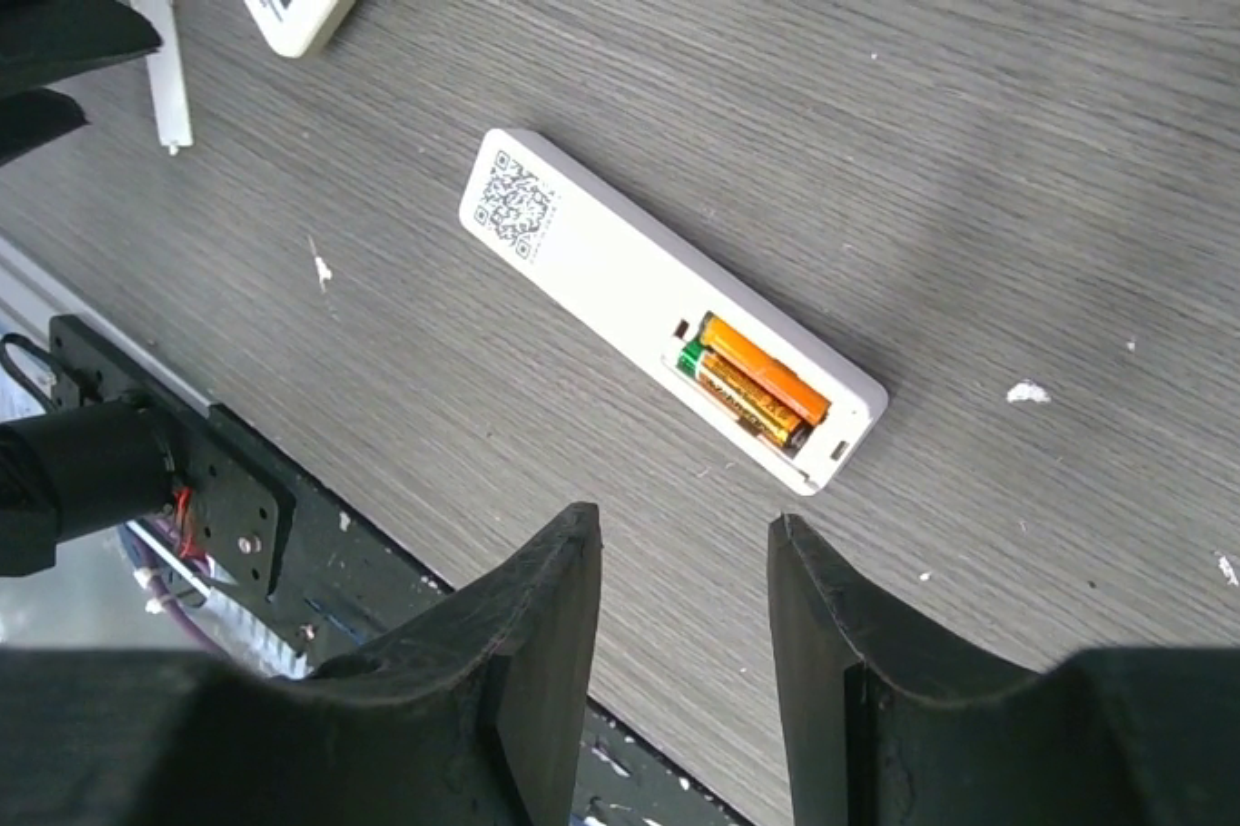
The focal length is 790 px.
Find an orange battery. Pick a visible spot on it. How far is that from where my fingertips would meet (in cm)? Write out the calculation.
Where the fingertips would meet: pixel (681, 527), depth: about 14.9 cm
Orange battery: pixel (723, 340), depth: about 22.6 cm
Forward = object depth - fingertip depth = 22.6 - 14.9 = 7.7 cm
Right of the fingertips: about 1.0 cm
Down from the fingertips: about -4.5 cm
Total distance = sqrt(forward^2 + right^2 + down^2) = sqrt(7.7^2 + 1.0^2 + (-4.5)^2) = 9.0 cm
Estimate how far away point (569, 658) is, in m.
0.112
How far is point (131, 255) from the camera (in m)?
0.397
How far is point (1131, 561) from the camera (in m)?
0.207
